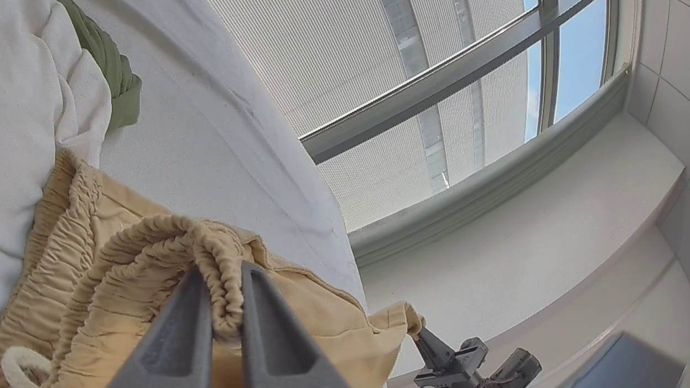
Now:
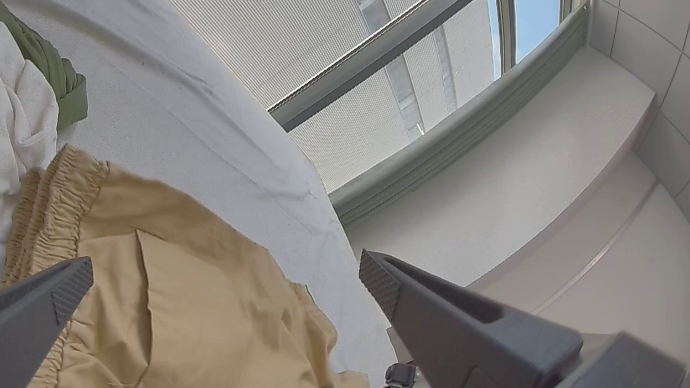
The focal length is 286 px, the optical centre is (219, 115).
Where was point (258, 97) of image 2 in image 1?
[291, 125]
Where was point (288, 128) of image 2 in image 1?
[316, 161]
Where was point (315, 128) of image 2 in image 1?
[340, 166]
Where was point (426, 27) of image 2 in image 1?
[468, 77]
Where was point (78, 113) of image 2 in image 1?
[128, 117]
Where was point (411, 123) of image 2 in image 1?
[436, 171]
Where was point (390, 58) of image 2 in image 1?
[427, 105]
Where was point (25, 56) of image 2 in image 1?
[83, 45]
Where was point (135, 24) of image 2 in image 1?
[188, 32]
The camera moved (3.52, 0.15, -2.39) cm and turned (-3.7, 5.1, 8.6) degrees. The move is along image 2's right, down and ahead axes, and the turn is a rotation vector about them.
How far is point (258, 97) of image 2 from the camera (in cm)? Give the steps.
Match in image 1: (291, 125)
Lens distortion: small
With the camera's turn undone = (291, 125) rotated by (3.7, -5.1, -8.6) degrees = (264, 98)
Parallax in x = 264 − 258 = 6 px, too small to triangulate
Depth by eye ≈ 146.2 cm
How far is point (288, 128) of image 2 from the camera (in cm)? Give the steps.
Match in image 1: (316, 161)
Lens distortion: small
With the camera's turn undone = (316, 161) rotated by (3.7, -5.1, -8.6) degrees = (292, 129)
Parallax in x = 292 − 288 = 4 px, too small to triangulate
Depth by eye ≈ 145.5 cm
